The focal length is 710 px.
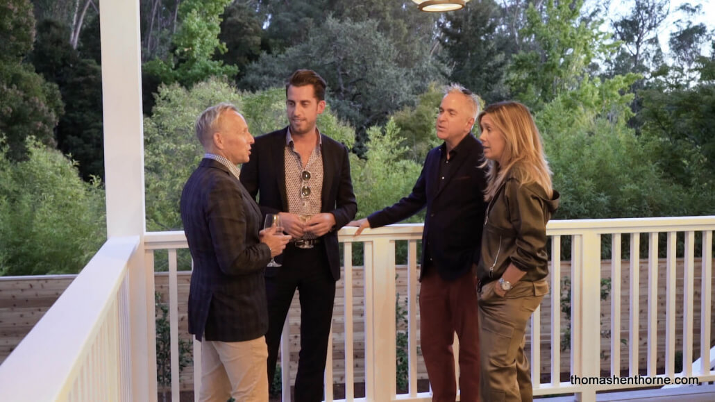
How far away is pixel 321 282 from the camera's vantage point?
9.11 ft

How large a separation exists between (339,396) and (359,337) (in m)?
0.70

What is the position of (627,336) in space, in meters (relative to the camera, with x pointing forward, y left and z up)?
(7.63, -2.89, -1.45)

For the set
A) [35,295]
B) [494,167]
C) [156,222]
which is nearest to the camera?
[494,167]

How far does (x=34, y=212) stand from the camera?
9.17 metres

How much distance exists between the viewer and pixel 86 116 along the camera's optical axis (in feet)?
33.7

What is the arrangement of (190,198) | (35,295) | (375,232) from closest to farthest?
(190,198)
(375,232)
(35,295)

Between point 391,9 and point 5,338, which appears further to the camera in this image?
point 391,9

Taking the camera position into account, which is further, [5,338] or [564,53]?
[564,53]

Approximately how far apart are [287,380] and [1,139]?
8.00 m

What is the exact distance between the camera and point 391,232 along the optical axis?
3.15 metres

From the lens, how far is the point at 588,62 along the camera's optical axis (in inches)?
454

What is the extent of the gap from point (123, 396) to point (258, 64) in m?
8.96

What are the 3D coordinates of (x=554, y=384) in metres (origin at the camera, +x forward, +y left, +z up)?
(3.37, -0.93, -0.87)

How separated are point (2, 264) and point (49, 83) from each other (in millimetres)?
2814

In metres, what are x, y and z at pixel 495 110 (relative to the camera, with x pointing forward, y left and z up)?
(2.47, -0.48, 0.32)

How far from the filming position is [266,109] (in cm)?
989

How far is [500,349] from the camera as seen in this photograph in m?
2.49

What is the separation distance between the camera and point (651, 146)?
33.0 feet

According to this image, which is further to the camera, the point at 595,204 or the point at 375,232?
the point at 595,204

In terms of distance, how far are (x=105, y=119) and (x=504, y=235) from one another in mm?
1643

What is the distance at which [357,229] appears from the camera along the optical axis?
3.07 meters

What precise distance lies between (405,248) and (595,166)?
3.08 m
